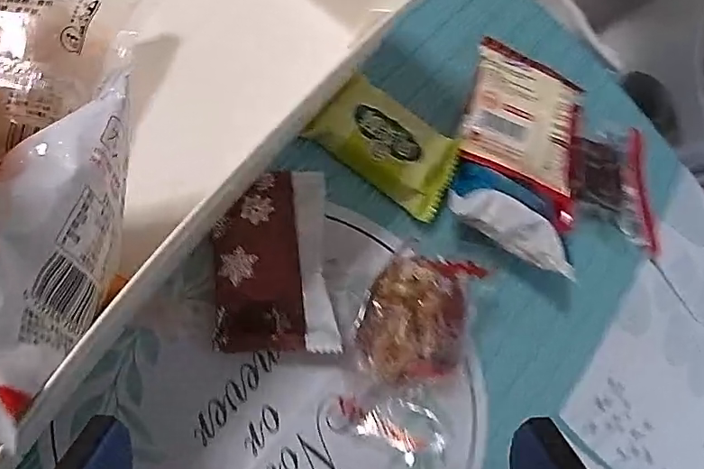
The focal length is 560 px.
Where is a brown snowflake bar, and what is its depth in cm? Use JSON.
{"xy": [259, 265], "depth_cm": 23.5}
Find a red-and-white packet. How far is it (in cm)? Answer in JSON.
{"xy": [520, 117], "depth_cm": 27.0}
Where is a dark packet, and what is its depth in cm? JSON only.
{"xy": [610, 179], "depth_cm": 28.3}
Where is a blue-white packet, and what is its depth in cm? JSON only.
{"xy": [513, 217], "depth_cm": 24.3}
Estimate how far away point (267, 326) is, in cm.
23.1
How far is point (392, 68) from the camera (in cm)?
27.5
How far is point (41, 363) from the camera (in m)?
0.138
